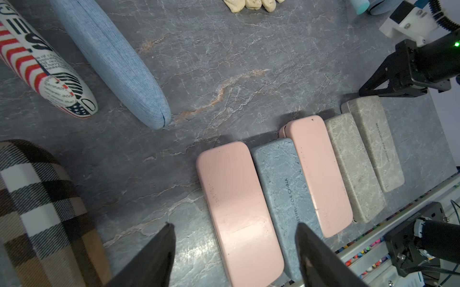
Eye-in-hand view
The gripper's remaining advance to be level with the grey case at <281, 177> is 10.5 centimetres.
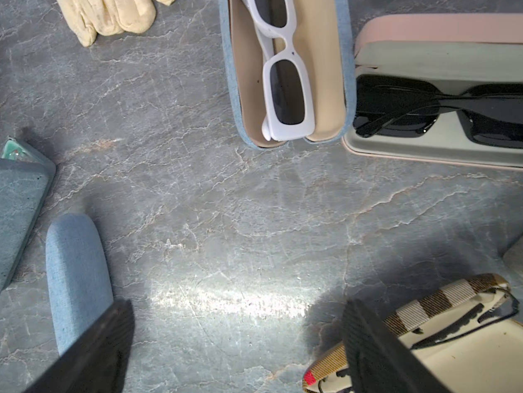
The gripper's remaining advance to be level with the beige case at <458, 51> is 11.9 centimetres.
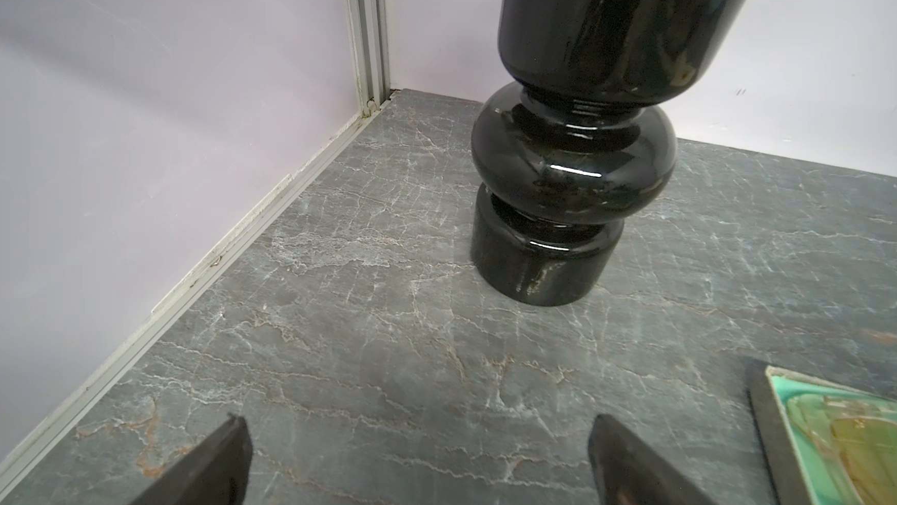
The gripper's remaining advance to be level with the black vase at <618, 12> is 7.2 centimetres.
